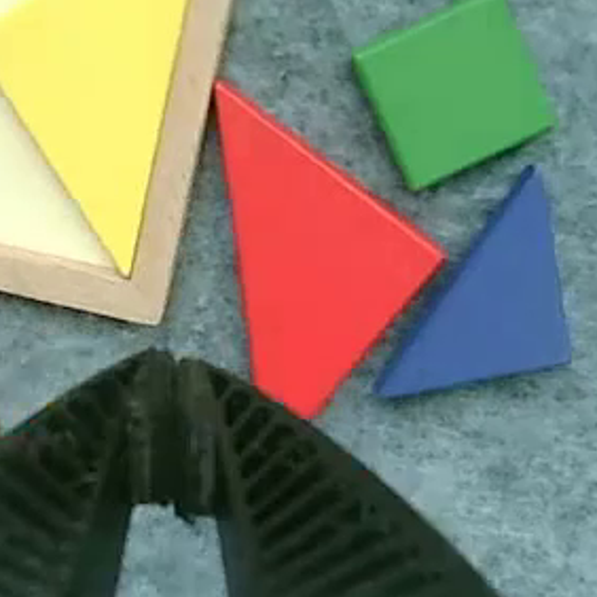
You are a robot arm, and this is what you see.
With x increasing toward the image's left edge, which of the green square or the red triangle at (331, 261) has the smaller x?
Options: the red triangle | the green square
the green square
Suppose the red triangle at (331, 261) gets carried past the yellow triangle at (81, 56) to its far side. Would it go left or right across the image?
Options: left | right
left
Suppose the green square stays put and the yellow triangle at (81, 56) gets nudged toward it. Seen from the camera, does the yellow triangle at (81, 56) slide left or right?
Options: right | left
right
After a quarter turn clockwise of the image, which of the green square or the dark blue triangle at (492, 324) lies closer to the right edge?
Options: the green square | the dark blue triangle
the green square
